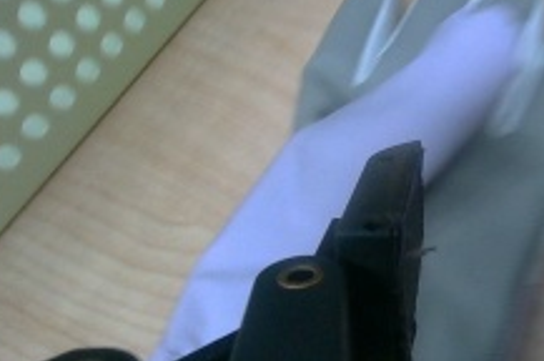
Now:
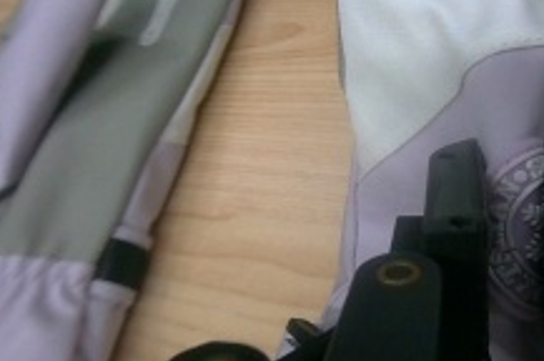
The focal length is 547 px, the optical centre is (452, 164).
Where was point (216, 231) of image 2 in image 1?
out of view
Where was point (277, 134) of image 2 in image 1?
out of view
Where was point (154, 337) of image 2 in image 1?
out of view
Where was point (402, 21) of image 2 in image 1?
out of view
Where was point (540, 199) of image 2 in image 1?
moved
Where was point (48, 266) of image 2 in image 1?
out of view
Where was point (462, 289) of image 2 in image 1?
on the gripper
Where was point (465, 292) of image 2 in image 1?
on the gripper
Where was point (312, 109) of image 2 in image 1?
out of view
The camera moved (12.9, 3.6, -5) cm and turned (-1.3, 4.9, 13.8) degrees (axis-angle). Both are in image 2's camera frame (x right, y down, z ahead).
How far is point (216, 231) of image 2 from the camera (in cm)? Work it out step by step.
Same point in image 1: out of view, so can't triangulate
Depth ≈ 21.2 cm
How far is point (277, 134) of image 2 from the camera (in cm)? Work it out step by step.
Same point in image 1: out of view, so can't triangulate
Depth ≈ 22.9 cm
